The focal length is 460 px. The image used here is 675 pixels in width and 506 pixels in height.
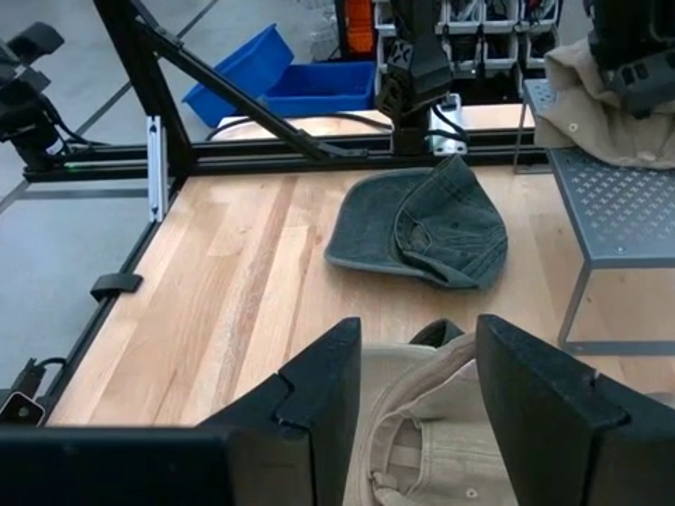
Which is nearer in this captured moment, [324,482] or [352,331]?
[324,482]

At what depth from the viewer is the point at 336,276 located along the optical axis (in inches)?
21.83

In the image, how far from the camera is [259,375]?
47.0 cm

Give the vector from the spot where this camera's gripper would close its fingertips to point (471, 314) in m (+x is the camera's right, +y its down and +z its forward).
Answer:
(0.128, 0.048, 0.376)

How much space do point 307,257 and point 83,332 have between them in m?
0.274

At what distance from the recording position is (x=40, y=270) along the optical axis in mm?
2033

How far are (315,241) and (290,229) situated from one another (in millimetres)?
46

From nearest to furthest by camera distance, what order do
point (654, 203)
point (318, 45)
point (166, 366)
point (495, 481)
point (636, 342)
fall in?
point (495, 481), point (654, 203), point (636, 342), point (166, 366), point (318, 45)

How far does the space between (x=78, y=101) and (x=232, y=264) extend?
3083 millimetres

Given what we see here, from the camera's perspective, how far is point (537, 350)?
8.0 centimetres

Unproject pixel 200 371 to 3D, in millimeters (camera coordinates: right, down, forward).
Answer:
(-143, 125, 485)

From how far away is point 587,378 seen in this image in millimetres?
67

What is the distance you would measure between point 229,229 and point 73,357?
242 millimetres

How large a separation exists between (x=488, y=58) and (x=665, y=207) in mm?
2039

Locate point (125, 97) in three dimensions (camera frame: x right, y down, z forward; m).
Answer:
(-1.375, -1.015, 3.057)

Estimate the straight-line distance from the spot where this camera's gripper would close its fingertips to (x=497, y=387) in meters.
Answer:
0.025

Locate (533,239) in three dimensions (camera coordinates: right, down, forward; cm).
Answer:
(24.8, -1.7, 55.1)

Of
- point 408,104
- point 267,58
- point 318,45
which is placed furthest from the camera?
point 318,45

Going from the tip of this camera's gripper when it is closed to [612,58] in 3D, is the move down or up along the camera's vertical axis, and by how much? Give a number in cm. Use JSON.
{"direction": "up", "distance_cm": 18.7}

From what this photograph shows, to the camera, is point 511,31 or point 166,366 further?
point 511,31

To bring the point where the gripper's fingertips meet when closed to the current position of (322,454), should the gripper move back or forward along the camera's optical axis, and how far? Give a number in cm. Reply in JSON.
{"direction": "back", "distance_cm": 4.4}

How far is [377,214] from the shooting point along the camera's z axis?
589mm

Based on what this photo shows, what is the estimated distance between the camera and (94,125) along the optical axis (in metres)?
2.803

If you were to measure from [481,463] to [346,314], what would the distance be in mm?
221

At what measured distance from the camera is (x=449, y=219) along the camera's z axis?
0.579m

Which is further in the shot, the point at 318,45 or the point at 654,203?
the point at 318,45

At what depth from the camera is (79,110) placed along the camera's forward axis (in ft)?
9.764
